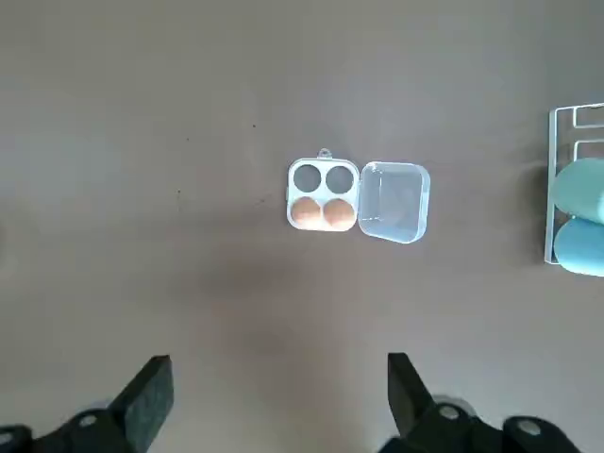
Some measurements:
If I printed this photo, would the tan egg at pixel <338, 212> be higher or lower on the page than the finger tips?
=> higher
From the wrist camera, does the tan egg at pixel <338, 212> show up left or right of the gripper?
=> right
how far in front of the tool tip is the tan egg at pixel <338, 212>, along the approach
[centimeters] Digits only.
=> 37.1
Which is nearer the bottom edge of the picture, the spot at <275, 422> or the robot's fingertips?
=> the spot at <275, 422>
